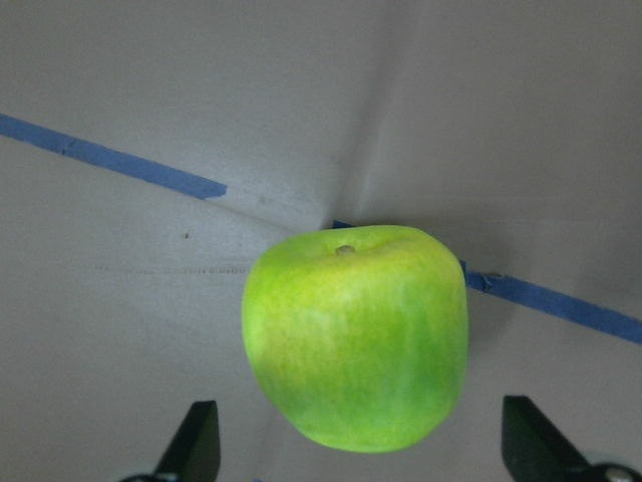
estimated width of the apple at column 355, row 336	8 centimeters
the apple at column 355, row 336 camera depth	14 centimeters
